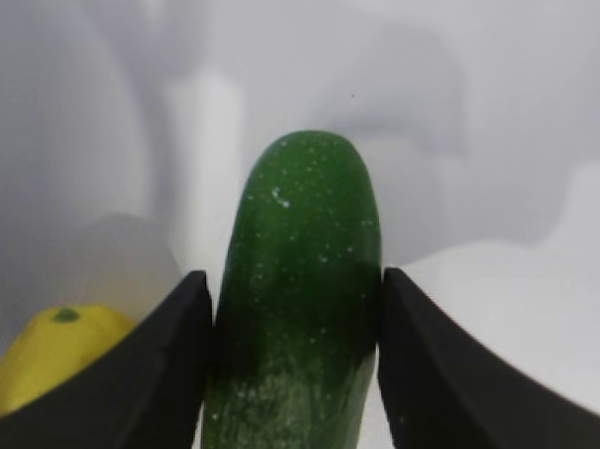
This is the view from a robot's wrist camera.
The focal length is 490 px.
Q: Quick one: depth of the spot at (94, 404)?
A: 2.6 inches
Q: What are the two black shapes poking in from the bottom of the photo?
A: Gripper fingers
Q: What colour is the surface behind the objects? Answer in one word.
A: White
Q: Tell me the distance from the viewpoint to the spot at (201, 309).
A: 4.0 inches
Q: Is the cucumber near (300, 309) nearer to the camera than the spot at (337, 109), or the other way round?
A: the cucumber near (300, 309)
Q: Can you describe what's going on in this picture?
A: Two dark gripper fingers are positioned on either side of a long, dark green item that looks like a cucumber. A yellow, rounded object with a small green spot sits partly in view at the lower left. The background is pale and whitish, with soft grey shadows across it.
